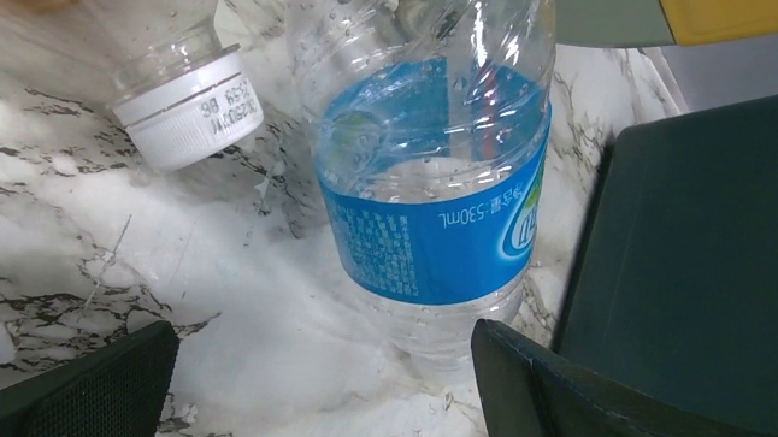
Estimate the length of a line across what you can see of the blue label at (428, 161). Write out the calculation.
Actual size: about 6.3 cm
Edges: (411, 303), (441, 59)
Size in pixels = sqrt((441 - 411)^2 + (303 - 59)^2) = 246 px
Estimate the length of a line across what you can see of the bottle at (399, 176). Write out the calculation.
Actual size: about 5.5 cm
Edges: (318, 176), (541, 176)
Size in pixels = 541 - 318 = 223 px
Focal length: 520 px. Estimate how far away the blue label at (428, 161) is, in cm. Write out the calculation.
Depth = focal length * actual size / size in pixels = 520 * 6.3 / 246 = 13.3 cm
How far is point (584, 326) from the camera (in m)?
0.302
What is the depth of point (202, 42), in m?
0.111
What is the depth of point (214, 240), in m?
0.162
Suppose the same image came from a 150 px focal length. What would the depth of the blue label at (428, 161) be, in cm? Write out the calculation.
Depth = focal length * actual size / size in pixels = 150 * 6.3 / 246 = 3.8 cm
